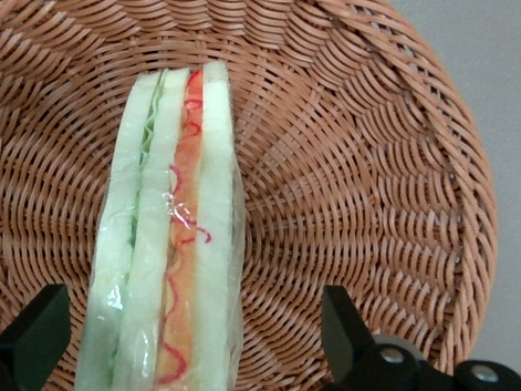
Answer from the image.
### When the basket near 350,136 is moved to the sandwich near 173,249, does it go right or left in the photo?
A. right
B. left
B

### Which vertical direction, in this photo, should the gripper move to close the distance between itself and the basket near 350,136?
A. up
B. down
A

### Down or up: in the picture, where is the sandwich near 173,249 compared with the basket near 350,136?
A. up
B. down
B

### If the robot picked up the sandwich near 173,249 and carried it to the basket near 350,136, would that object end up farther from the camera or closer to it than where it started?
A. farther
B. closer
A

